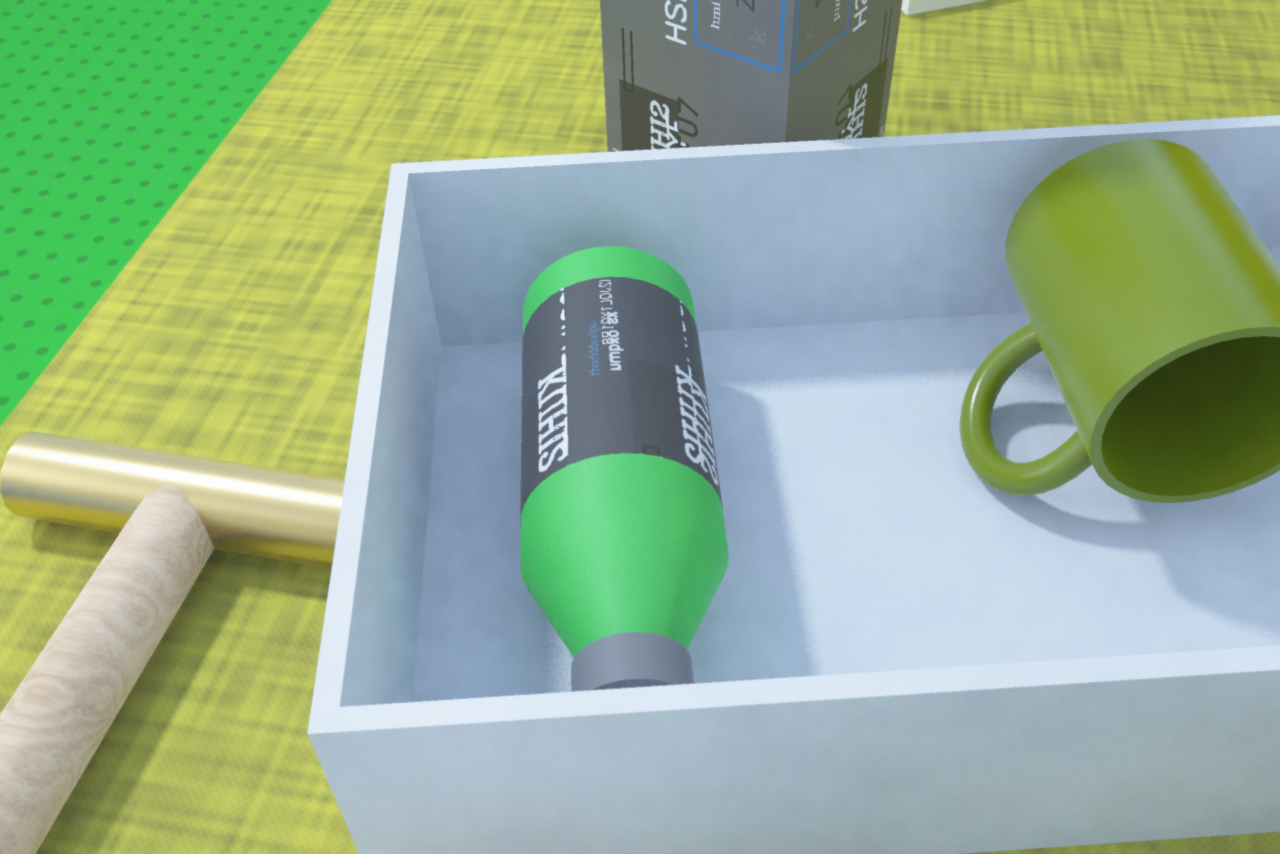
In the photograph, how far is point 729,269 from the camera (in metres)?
0.409

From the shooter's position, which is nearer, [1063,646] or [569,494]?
[569,494]

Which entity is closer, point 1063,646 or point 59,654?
point 59,654

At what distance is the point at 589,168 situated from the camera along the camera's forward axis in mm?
377

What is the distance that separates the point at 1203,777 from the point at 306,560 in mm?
241

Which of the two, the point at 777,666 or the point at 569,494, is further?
the point at 777,666

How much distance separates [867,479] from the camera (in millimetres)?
378

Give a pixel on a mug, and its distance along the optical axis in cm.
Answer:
(1127, 307), 31.8 cm

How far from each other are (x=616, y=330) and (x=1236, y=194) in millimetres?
216

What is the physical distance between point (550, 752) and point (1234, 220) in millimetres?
235

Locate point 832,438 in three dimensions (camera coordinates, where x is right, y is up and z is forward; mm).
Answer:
(62, -4, 390)

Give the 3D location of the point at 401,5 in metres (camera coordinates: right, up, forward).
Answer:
(-0.121, 0.213, 0.612)

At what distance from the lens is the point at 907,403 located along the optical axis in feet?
1.315

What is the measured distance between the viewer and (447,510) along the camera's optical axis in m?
0.373

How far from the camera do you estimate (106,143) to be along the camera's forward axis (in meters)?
2.114

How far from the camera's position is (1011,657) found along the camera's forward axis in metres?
0.331

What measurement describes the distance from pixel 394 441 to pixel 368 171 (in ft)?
0.730

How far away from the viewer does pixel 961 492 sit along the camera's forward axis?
0.373m
